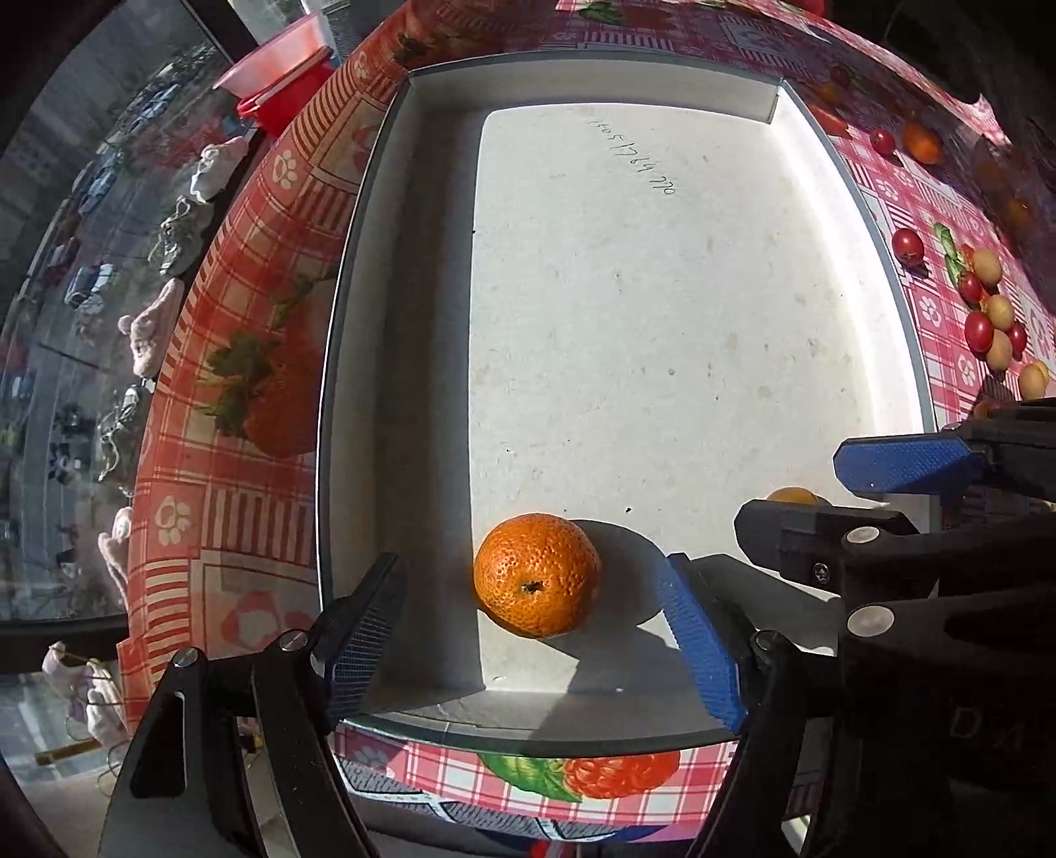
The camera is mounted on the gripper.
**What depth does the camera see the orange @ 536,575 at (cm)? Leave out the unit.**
10

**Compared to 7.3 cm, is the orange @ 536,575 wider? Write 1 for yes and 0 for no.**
0

